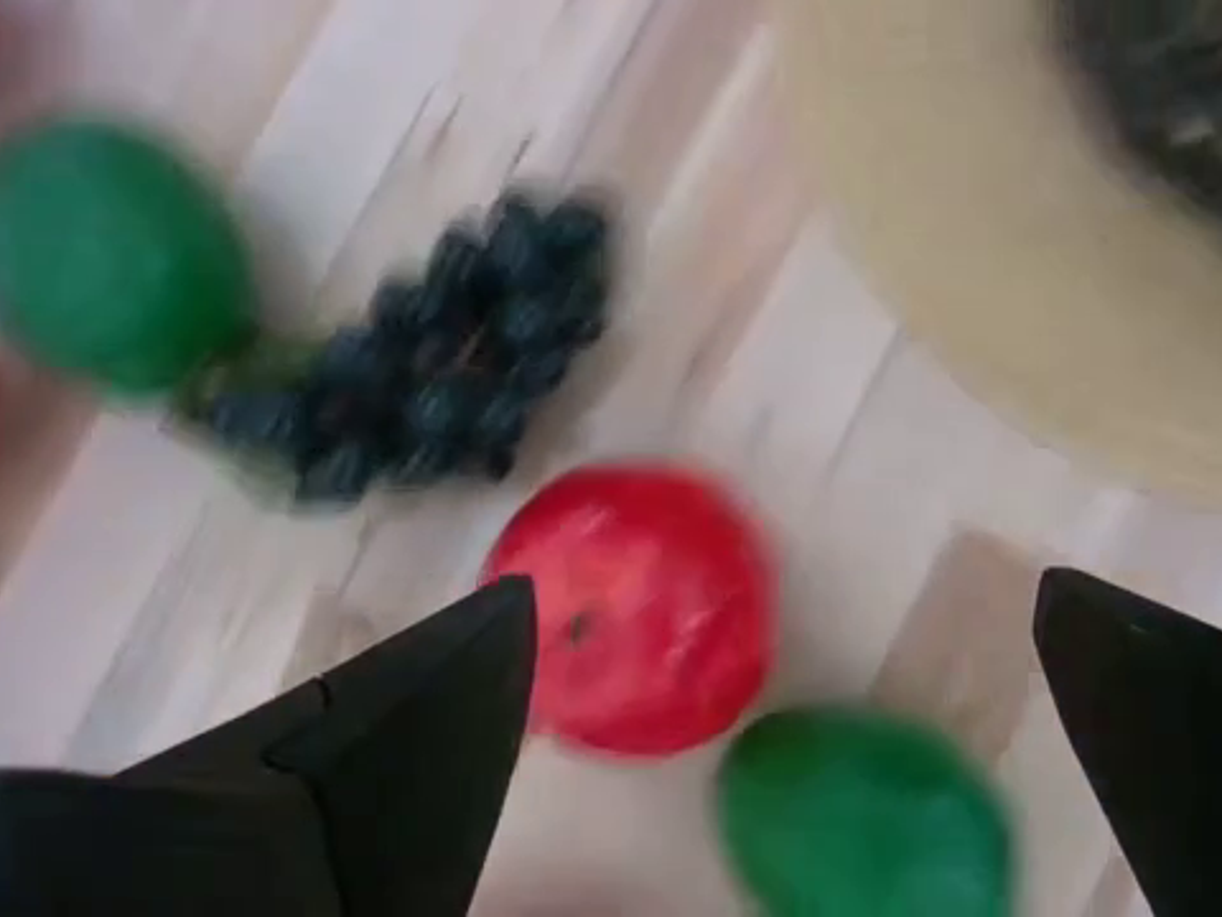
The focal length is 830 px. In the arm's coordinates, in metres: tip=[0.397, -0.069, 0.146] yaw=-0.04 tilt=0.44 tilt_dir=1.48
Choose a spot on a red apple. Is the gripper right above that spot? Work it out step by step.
Red apple: pixel (635, 607)
Going straight down, the gripper lands at: (743, 580)
Error right in the picture ≈ -0.027 m
Error up in the picture ≈ -0.006 m
Picture right, in the arm's axes = (cos(yaw), sin(yaw)) = (cos(-0.04), sin(-0.04)) = (0.999, -0.040)
Picture up, in the arm's axes = (-sin(yaw), cos(yaw)) = (0.040, 0.999)
Move = error right · picture right + error up · picture up = -0.027 · (0.999, -0.040) + (-0.006) · (0.040, 0.999) = (-0.027, -0.005) m
Target = tip + move = (0.397, -0.069) + (-0.027, -0.005) = (0.370, -0.074) m
Distance to move = √((-0.027)² + (-0.005)²) = 0.027 m
Lined up (within 0.02 m)? 0.027 ≥ 0.02, so no
